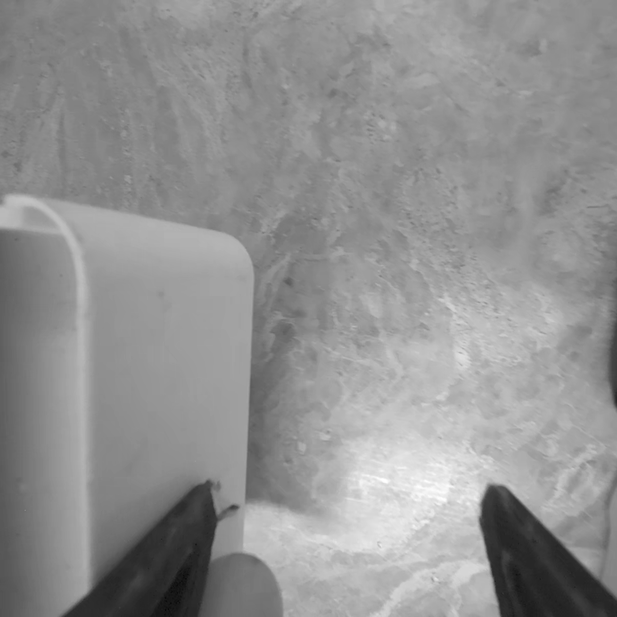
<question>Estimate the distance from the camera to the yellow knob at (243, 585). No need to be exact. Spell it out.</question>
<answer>nine centimetres</answer>
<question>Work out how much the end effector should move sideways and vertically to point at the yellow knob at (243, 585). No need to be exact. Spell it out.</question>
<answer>left by three centimetres; down by one centimetre</answer>
